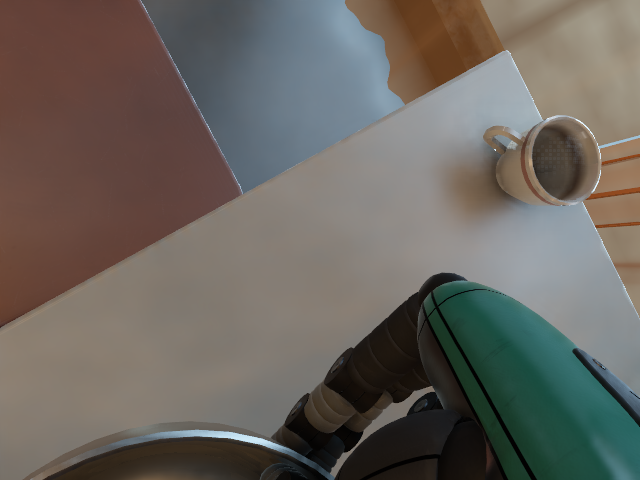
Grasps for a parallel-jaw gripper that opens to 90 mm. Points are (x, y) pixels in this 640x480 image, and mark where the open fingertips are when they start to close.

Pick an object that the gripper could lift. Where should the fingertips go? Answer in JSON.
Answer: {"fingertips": [[514, 113], [542, 225]]}

